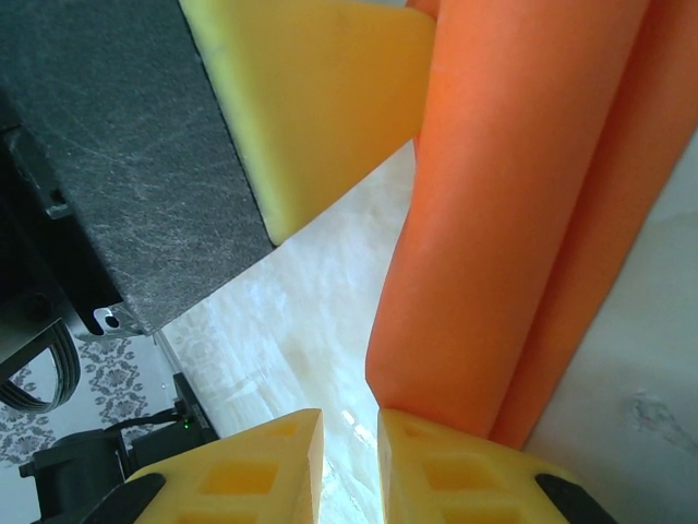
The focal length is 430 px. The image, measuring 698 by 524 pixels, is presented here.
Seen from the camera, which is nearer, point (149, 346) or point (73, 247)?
point (73, 247)

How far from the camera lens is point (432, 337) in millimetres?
78

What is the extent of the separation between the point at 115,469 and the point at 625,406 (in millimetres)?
404

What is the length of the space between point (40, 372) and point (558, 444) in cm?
72.7

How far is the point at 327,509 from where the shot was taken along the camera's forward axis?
0.184 meters

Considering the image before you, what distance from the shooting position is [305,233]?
5.51 inches

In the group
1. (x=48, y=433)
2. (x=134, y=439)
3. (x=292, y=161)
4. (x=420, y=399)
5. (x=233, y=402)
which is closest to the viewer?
(x=292, y=161)

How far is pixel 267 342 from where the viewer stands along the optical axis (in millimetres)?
198

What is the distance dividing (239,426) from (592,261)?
281 millimetres

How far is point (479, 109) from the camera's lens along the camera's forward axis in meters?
0.058

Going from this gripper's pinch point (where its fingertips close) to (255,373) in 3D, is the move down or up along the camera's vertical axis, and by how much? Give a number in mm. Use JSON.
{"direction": "down", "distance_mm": 22}

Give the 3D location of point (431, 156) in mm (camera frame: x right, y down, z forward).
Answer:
(13, -17, 68)

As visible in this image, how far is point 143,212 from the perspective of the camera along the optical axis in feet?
0.204

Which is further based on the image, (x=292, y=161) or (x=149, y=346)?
(x=149, y=346)

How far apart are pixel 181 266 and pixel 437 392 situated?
51mm

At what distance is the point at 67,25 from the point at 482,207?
5.8 centimetres

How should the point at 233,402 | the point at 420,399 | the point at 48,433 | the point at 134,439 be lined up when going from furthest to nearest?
the point at 48,433 > the point at 134,439 > the point at 233,402 > the point at 420,399

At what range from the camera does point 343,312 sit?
0.432ft

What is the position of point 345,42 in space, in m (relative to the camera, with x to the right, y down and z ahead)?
(-0.001, -0.032, 0.060)

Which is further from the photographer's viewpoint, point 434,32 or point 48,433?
point 48,433

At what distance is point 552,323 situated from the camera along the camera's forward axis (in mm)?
71

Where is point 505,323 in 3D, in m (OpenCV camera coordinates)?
(0.026, 0.010, 0.072)

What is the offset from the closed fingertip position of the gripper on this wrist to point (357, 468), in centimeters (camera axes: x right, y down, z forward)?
(0.2, 3.5, 5.6)

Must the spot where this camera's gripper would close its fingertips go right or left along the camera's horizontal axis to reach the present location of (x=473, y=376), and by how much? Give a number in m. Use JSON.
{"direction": "right", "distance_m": 0.022}

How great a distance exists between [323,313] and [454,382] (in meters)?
0.070

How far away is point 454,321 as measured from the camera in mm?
75

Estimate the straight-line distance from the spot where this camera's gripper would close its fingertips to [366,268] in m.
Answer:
0.041
